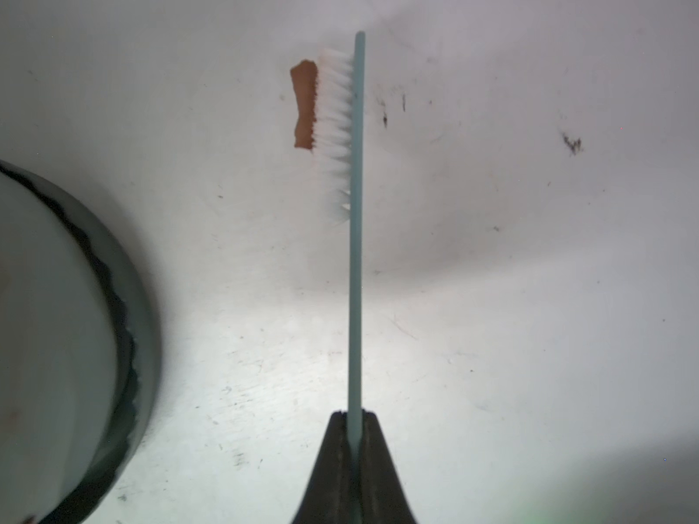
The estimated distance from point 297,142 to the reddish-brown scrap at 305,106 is 19mm.
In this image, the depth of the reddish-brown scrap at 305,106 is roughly 164mm.
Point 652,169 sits 170mm from the camera.
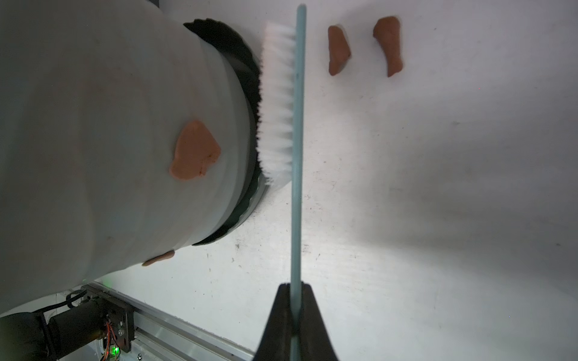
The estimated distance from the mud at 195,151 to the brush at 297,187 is 93mm.
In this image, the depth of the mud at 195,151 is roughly 139mm.
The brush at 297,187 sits 78mm from the camera.
